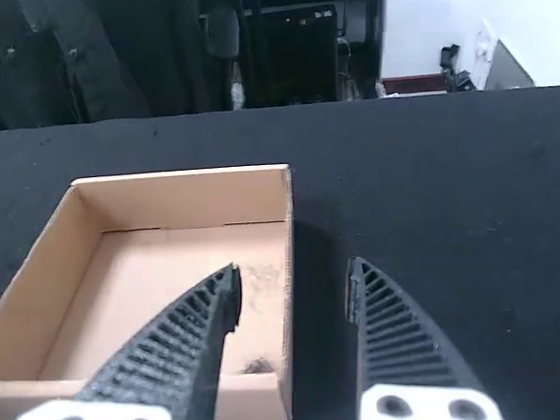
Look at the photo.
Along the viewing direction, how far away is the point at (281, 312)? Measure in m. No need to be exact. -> about 0.26 metres
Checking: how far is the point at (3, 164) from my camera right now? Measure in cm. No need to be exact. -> about 40 centimetres
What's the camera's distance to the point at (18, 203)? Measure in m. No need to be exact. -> about 0.36 metres
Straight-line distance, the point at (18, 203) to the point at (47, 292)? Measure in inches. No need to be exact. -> about 5 inches
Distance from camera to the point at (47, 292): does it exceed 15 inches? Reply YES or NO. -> NO
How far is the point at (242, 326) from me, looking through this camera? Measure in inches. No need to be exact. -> about 10 inches
